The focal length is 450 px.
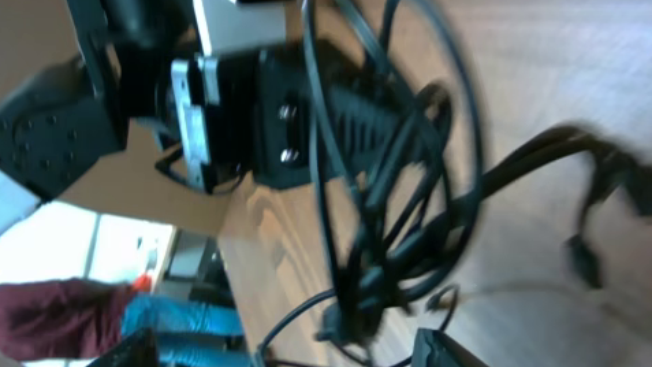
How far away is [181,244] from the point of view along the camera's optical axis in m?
2.40

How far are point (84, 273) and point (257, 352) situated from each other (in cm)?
231.6

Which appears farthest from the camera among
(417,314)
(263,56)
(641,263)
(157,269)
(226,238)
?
(157,269)

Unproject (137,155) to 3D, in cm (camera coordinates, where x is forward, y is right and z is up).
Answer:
(85.7, -37.7, 5.6)

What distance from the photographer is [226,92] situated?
192 mm

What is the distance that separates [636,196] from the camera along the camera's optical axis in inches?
10.12

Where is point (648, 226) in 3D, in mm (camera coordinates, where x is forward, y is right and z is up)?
(249, 172, -23)

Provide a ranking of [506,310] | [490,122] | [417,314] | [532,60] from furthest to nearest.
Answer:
[417,314] > [490,122] > [532,60] > [506,310]

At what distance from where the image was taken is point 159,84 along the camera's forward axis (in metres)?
0.25

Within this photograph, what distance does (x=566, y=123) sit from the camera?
0.988 ft

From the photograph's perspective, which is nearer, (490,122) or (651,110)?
(651,110)

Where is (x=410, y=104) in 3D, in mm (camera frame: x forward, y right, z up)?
(171, 32, 30)

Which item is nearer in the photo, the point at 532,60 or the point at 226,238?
the point at 532,60

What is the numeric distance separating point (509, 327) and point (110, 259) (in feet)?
8.69

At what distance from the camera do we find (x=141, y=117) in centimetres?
26.9

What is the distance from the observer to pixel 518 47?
0.35 m

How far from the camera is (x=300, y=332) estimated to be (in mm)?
563

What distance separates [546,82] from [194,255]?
237.5 centimetres

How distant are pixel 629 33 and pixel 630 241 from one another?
0.410ft

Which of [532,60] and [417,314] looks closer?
[532,60]

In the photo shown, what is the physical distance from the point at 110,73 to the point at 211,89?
97mm

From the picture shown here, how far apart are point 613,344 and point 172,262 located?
2412 mm

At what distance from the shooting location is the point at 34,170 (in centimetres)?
24.2
